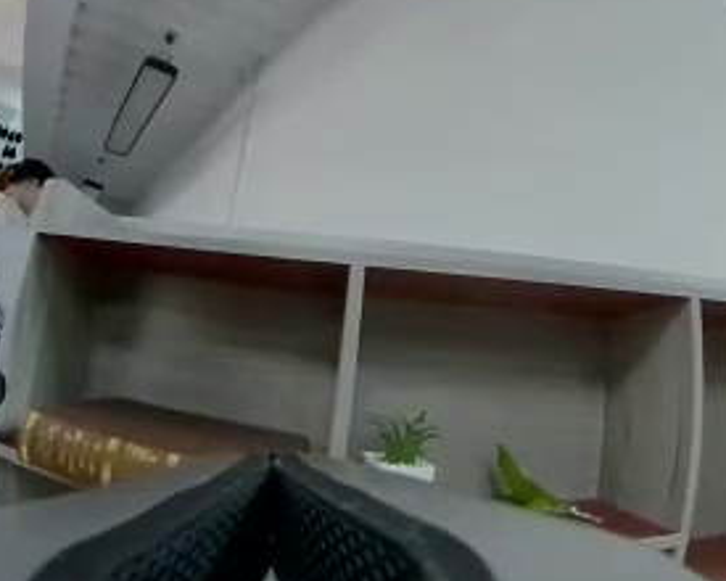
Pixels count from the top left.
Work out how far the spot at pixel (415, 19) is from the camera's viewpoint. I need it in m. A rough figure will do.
1.15 metres from the camera.
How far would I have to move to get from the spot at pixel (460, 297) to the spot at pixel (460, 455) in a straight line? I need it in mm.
That's roughly 165 millimetres.
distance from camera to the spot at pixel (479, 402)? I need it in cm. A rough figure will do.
Its depth is about 42 centimetres.
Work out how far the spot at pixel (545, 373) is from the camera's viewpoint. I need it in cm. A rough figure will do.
Estimated at 43 centimetres.
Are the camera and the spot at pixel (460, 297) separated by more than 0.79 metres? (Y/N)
N
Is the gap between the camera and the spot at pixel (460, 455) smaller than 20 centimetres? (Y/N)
N
